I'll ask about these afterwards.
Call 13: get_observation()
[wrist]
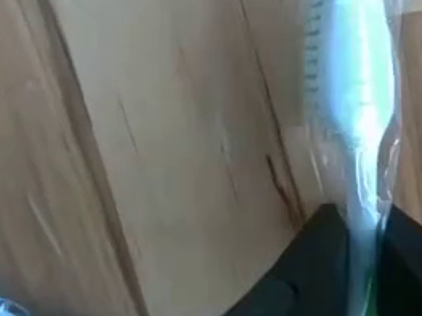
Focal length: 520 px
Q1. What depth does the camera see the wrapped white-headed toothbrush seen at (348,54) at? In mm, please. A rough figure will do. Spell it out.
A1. Eighty-six millimetres

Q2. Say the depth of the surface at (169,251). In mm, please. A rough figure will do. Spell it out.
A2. One hundred seven millimetres

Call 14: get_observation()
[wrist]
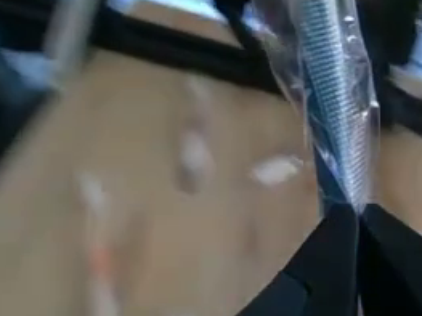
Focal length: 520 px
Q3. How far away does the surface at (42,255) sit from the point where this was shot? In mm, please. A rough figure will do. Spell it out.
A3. Four hundred nineteen millimetres

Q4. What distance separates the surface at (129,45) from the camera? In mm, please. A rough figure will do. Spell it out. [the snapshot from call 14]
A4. Six hundred seventy-one millimetres

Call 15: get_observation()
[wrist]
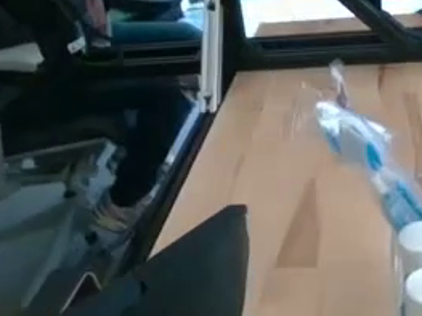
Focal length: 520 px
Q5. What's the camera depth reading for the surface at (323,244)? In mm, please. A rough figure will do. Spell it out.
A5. Three hundred ninety-four millimetres

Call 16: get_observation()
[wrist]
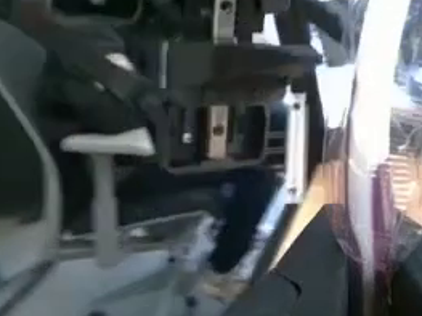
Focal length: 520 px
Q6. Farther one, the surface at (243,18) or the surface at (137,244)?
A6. The surface at (137,244)

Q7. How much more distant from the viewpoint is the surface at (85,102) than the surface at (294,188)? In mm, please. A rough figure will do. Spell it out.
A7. Five hundred sixty-five millimetres

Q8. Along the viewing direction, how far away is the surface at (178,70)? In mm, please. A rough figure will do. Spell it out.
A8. Two hundred thirty-one millimetres

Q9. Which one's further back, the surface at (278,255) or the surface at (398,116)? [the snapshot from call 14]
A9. The surface at (398,116)

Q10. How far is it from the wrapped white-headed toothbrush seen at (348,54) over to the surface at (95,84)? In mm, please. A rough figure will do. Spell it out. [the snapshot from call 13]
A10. Forty-seven millimetres

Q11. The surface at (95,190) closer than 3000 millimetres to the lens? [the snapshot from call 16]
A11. Yes

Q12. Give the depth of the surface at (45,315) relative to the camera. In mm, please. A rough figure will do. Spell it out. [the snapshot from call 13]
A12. One hundred fourteen millimetres

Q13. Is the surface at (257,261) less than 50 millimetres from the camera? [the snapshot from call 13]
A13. No

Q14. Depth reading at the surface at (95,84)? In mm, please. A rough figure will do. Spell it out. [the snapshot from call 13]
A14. One hundred millimetres

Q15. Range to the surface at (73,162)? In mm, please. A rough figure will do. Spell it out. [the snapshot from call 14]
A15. Five hundred two millimetres

